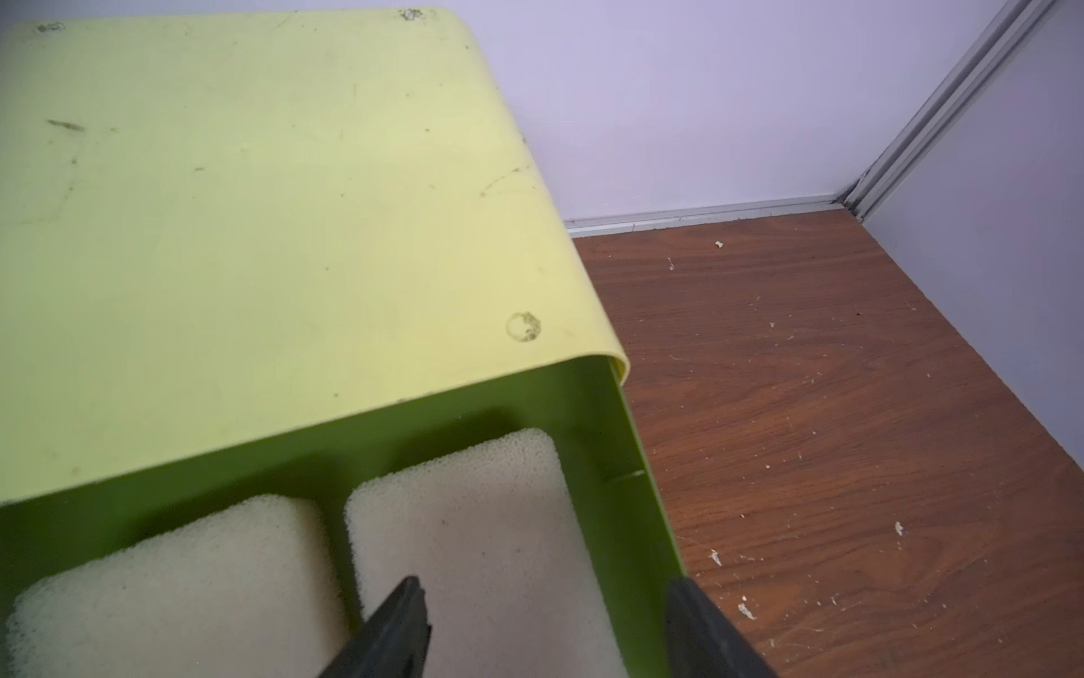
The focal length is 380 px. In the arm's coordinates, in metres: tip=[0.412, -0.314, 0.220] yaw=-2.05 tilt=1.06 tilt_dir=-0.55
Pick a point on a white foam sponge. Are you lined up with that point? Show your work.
White foam sponge: pixel (469, 516)
Spot straight below the gripper: (532, 589)
Offset right in the picture ≈ -0.020 m
Offset up in the picture ≈ 0.018 m
Picture right, in the arm's axes = (cos(yaw), sin(yaw)) = (cos(-2.05), sin(-2.05)) = (-0.461, -0.887)
Picture up, in the arm's axes = (-sin(yaw), cos(yaw)) = (0.887, -0.461)
Move = offset right * picture right + offset up * picture up = -0.020 * (-0.461, -0.887) + 0.018 * (0.887, -0.461) = (0.025, 0.009) m
New position = tip + move = (0.412, -0.314) + (0.025, 0.009) = (0.437, -0.305) m
Distance to move = sqrt(0.025^2 + 0.009^2) = 0.027 m
Lined up (within 0.02 m)? 0.027 >= 0.02, so no
